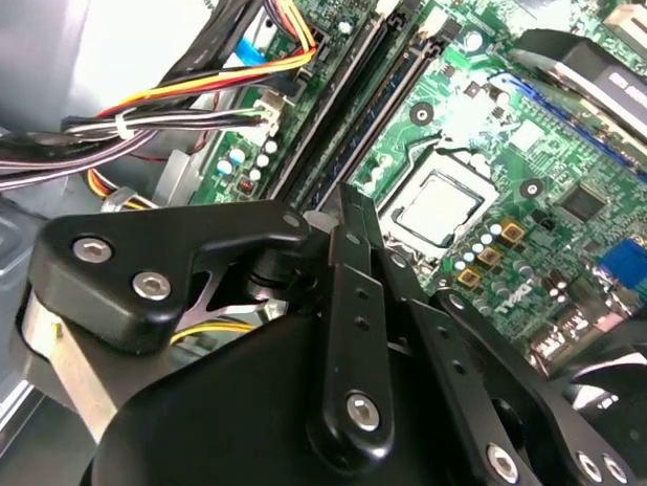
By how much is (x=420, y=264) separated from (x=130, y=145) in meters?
0.167

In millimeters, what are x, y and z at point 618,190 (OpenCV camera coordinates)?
(159, -29, 223)

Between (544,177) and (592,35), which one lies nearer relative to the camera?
(592,35)

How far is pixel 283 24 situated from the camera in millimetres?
153

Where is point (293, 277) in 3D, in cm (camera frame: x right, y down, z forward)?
(-0.8, 0.9, 11.5)

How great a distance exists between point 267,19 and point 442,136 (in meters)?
0.102

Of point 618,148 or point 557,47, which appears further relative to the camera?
point 618,148

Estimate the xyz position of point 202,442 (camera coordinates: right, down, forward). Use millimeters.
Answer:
(-17, 28, 57)

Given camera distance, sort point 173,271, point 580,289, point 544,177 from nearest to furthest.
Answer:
point 173,271 → point 544,177 → point 580,289

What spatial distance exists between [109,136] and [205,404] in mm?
138

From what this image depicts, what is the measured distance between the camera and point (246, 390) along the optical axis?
68mm

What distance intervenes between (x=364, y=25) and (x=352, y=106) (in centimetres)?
3.5

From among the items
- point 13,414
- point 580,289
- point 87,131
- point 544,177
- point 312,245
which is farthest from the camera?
point 580,289

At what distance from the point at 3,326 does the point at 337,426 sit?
20.1 centimetres

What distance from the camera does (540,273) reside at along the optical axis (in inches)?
9.99

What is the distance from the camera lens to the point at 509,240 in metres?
0.239

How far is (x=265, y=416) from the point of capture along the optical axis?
6.5cm

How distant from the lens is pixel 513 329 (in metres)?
0.277

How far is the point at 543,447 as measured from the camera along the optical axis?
3.43 inches

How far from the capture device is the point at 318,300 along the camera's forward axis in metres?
0.098

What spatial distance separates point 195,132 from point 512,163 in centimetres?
17.1

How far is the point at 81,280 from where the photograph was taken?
6.8 cm

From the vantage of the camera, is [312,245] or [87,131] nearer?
[312,245]
